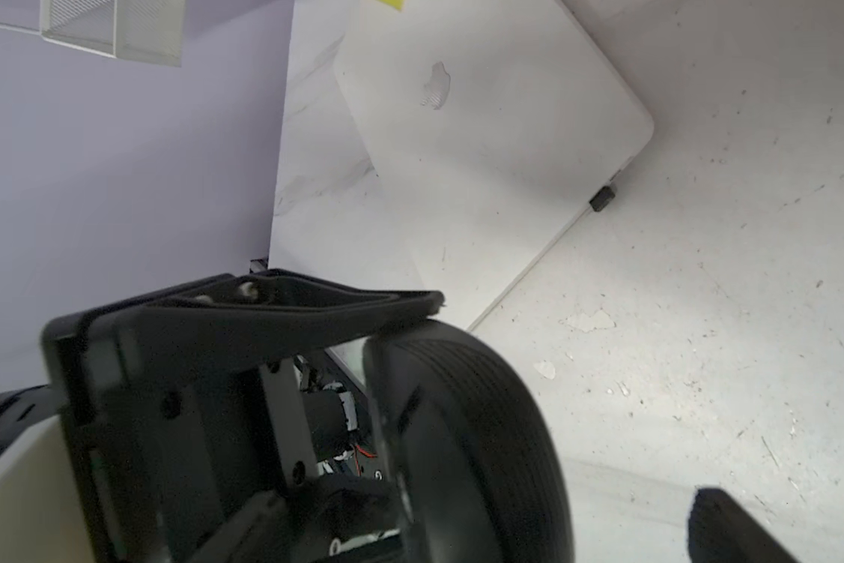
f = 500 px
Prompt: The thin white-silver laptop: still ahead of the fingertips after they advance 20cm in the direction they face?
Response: Yes.

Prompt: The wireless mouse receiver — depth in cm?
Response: 28.9cm.

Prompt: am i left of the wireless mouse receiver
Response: Yes.

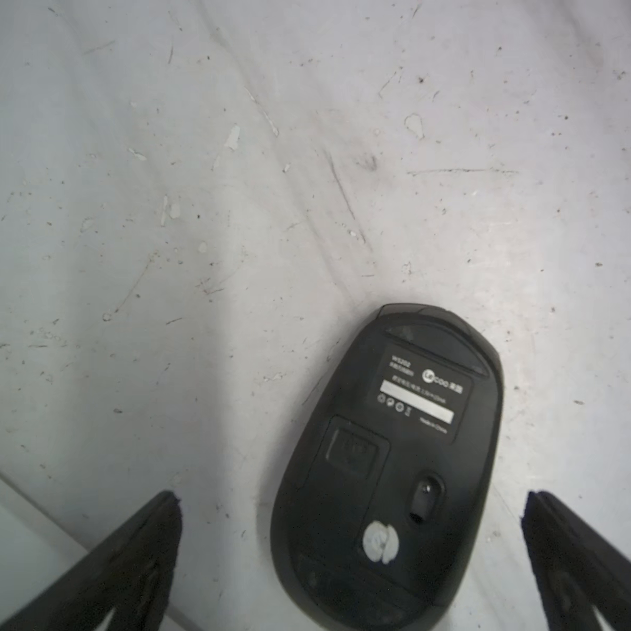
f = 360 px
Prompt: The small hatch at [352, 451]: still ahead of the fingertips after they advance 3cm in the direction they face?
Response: No.

